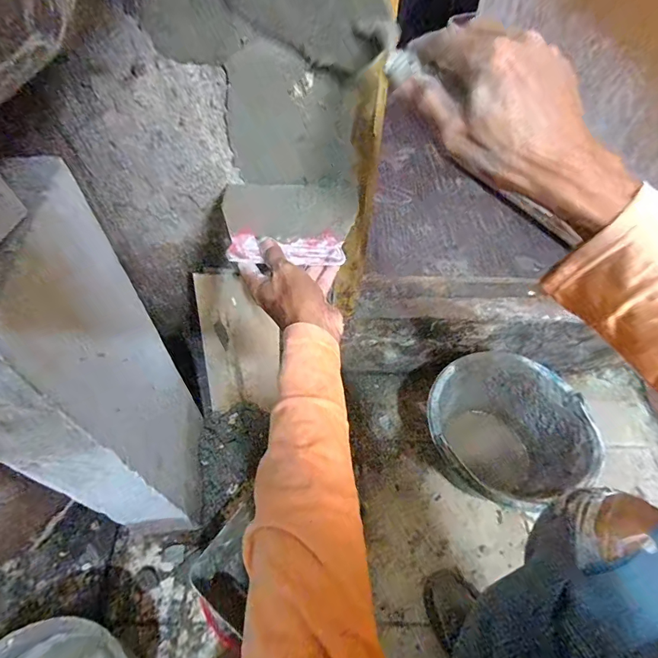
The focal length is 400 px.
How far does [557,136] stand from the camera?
0.265 metres

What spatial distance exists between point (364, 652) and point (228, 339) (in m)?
0.551

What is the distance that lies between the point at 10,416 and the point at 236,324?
0.421 metres

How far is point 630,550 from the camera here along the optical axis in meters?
0.280

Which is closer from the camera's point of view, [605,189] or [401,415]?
[605,189]

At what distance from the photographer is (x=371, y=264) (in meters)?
0.895

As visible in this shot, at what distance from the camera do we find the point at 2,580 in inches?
25.87

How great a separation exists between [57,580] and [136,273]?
21.08 inches

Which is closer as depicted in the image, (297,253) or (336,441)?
(336,441)

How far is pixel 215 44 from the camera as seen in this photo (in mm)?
399

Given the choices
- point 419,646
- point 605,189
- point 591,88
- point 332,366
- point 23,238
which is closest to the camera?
point 605,189

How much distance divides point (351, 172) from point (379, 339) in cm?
39.1

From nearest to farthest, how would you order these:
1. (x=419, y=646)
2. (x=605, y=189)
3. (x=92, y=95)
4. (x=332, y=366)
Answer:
1. (x=605, y=189)
2. (x=332, y=366)
3. (x=92, y=95)
4. (x=419, y=646)

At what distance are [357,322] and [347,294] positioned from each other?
7.9 cm

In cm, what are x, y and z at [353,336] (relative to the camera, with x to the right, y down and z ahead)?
(5.0, 1.5, 80.4)

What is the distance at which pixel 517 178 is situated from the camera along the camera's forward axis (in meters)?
0.279

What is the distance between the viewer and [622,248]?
0.267 meters

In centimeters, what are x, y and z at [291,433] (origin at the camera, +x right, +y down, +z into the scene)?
(-3.1, 8.6, 32.6)

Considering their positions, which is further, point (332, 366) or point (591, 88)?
point (591, 88)

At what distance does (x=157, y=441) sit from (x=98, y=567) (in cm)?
33.6

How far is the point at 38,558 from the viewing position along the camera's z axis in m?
0.680

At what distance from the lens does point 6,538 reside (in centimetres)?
59.8

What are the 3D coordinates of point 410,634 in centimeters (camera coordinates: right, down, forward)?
(13.2, 49.7, 64.5)
